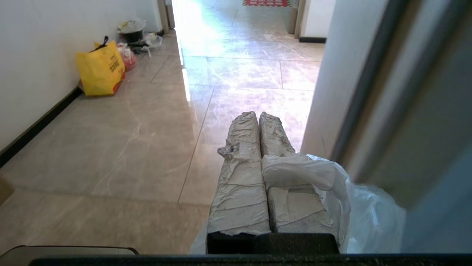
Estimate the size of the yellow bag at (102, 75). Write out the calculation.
Real span ≈ 24.9 cm
Edges: (96, 49), (108, 94)
Apparent span = √((108 − 96)² + (94 − 49)²) = 47 px
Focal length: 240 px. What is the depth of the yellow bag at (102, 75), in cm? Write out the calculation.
Depth = focal length × real span ÷ apparent span = 240 × 24.9 ÷ 47 = 127.1 cm
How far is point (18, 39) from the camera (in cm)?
104.5
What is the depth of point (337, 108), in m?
0.363
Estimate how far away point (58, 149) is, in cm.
106.7
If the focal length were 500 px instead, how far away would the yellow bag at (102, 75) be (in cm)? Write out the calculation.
Depth = focal length × real span ÷ apparent span = 500 × 24.9 ÷ 47 = 264.9 cm
